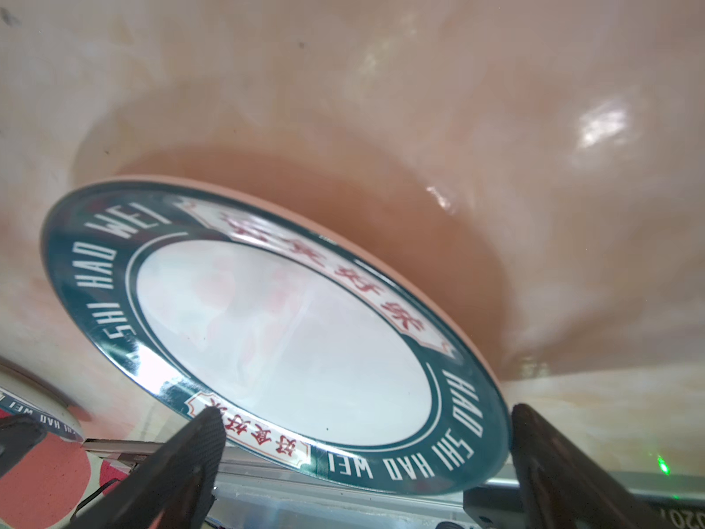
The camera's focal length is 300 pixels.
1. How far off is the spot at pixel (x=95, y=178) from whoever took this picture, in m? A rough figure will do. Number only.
0.10
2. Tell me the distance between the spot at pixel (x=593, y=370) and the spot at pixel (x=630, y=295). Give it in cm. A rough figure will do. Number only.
3
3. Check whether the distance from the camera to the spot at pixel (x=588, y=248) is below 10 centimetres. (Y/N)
Y.
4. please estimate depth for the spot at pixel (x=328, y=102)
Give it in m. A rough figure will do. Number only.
0.06
